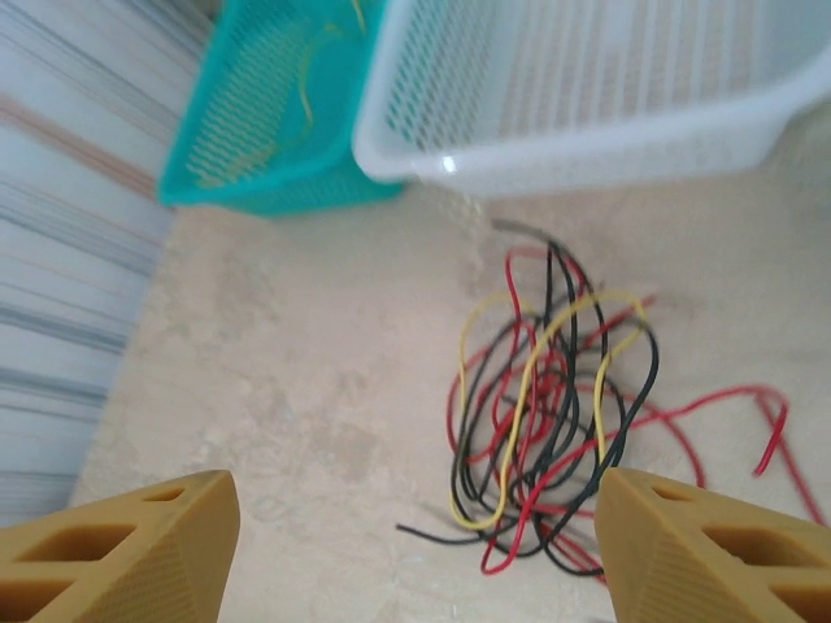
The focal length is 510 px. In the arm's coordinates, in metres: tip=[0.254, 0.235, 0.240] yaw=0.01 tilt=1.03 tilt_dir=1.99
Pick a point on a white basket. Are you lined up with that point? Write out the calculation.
White basket: at (497, 97)
Spot straight below the gripper: (660, 529)
Error right in the picture: about -0.058 m
Error up in the picture: about 0.324 m
Picture right, in the arm's axes = (cos(yaw), sin(yaw)) = (cos(0.01), sin(0.01)) = (1.000, 0.010)
Picture up, in the arm's axes = (-sin(yaw), cos(yaw)) = (-0.010, 1.000)
Move = error right * picture right + error up * picture up = -0.058 * (1.000, 0.010) + 0.324 * (-0.010, 1.000) = (-0.061, 0.323) m
Goal = tip + move = (0.254, 0.235) + (-0.061, 0.323) = (0.193, 0.558) m
Distance to move = sqrt((-0.061)^2 + 0.323^2) = 0.329 m
Lined up (within 0.02 m)? 0.329 >= 0.02, so no
